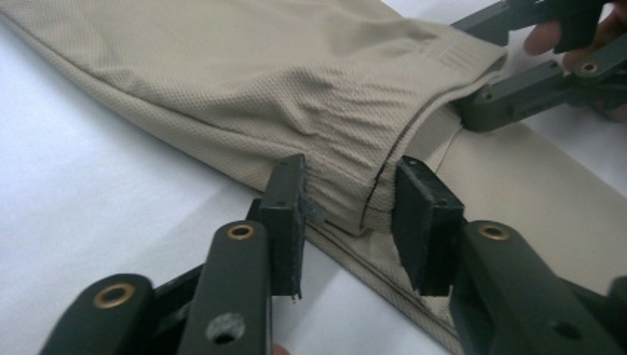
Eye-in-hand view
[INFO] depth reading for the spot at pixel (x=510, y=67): 8.4 in
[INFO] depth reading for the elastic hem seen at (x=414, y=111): 3.8 in
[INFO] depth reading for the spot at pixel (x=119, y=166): 4.9 in
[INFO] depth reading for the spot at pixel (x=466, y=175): 5.7 in
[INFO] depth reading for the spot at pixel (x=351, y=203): 3.8 in
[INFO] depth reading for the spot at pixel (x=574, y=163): 6.9 in
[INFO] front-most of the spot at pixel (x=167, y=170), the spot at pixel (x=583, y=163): the spot at pixel (x=167, y=170)
